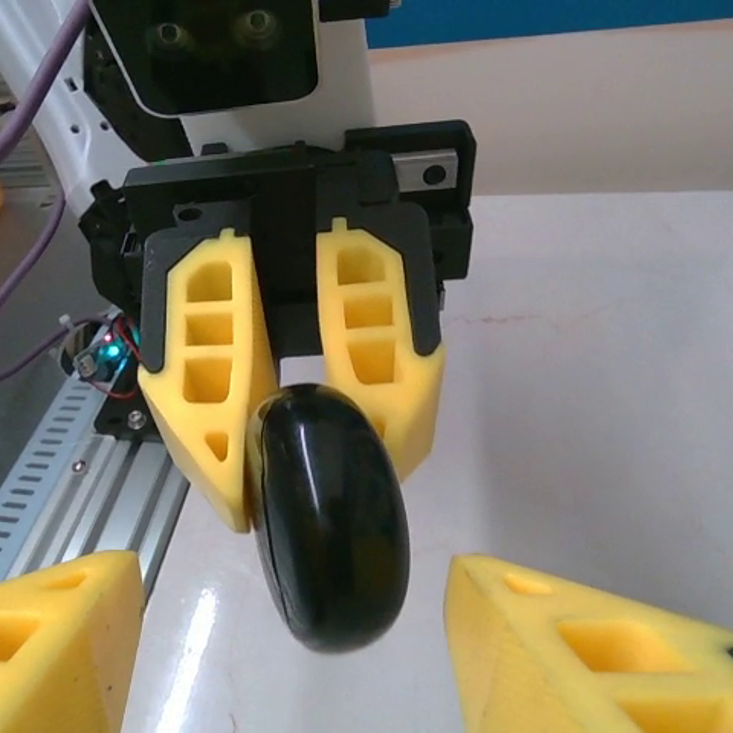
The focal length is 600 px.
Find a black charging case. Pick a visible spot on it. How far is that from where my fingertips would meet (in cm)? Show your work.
Where the fingertips would meet: pixel (294, 581), depth ~ 9.4 cm
Black charging case: pixel (332, 521), depth ~ 9.2 cm
Forward = object depth - fingertip depth = 9.2 - 9.4 = -0.2 cm
Right of the fingertips ~ 0.6 cm
Down from the fingertips ~ -1.0 cm
Distance = sqrt(forward**2 + right**2 + down**2) = sqrt((-0.2)**2 + 0.6**2 + (-1.0)**2) = 1.2 cm
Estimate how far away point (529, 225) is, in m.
0.56
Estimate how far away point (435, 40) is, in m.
0.58
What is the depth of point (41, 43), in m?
0.35
